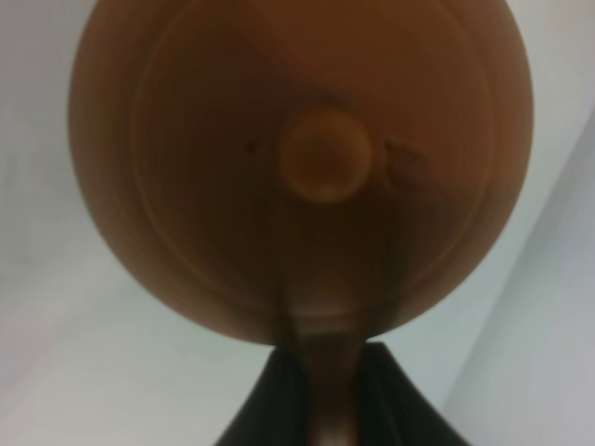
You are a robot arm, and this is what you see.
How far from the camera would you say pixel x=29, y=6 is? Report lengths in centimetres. Its depth is about 12.5 centimetres.
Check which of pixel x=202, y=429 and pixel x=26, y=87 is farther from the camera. Pixel x=202, y=429 is the farther one.
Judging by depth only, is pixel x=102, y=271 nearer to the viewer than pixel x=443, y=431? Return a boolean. false
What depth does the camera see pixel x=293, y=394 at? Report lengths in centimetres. Close to 9.5 centimetres.
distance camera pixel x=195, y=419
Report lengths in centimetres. 29.0 centimetres.
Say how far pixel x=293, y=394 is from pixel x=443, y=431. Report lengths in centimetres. Best guess: 2.4 centimetres.
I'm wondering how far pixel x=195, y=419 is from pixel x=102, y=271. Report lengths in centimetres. About 13.2 centimetres.
